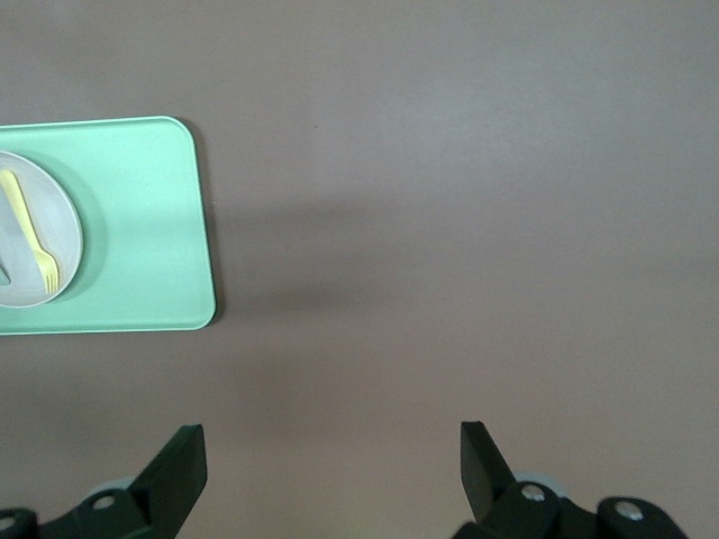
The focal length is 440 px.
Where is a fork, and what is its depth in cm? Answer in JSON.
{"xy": [46, 263], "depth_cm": 55.7}
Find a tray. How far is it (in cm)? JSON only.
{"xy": [128, 176], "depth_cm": 53.1}
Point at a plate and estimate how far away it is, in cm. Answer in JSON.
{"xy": [53, 213], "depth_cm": 54.6}
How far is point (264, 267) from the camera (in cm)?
55.1
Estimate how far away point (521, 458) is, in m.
0.59
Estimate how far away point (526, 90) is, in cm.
48.1
